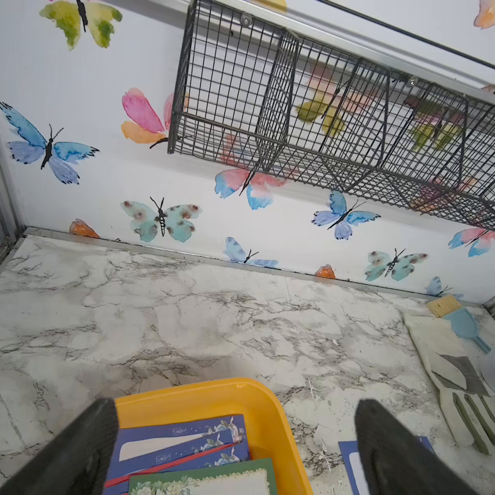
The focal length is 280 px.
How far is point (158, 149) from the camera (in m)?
0.460
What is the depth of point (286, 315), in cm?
54.7
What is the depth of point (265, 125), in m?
0.414
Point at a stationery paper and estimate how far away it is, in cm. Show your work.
Position in the image: (247, 478)
Opposite edges: (132, 476), (274, 476)
Apparent size = 274 - 132 = 142 px
Actual size ≈ 16.6 cm
Depth = focal length · actual size / apparent size = 280 · 16.6 / 142 = 32.7 cm
